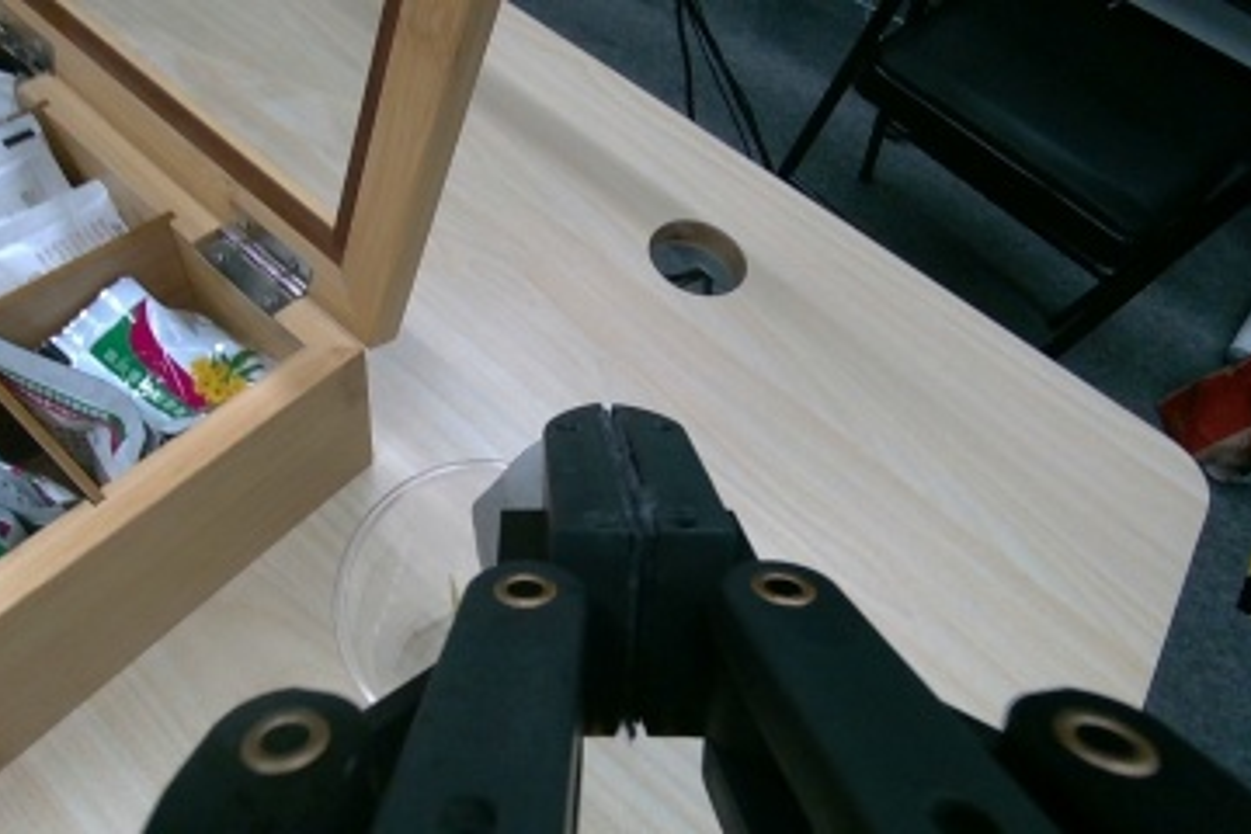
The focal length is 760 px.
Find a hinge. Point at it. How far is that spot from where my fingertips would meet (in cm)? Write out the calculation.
Where the fingertips would meet: at (599, 474), depth ≈ 11.2 cm
Hinge: at (262, 269), depth ≈ 23.4 cm
Ahead = object depth - fingertip depth = 23.4 - 11.2 = 12.2 cm
Right of the fingertips ≈ -9.5 cm
Down from the fingertips ≈ -5.5 cm
Distance = √(ahead² + right² + down²) = √(12.2² + (-9.5)² + (-5.5)²) = 16.4 cm
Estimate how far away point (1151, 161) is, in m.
0.848
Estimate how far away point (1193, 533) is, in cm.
33.1
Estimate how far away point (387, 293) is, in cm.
21.4
